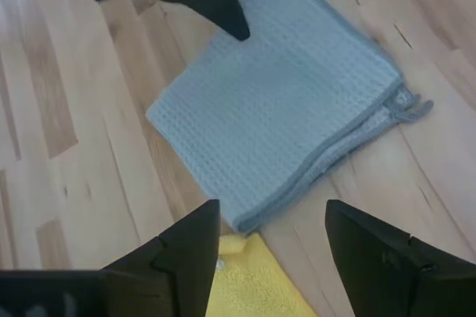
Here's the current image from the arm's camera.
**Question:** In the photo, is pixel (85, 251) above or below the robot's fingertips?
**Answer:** below

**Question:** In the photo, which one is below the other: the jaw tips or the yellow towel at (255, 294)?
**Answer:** the yellow towel at (255, 294)

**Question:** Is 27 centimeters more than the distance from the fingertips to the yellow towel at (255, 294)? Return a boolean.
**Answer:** true

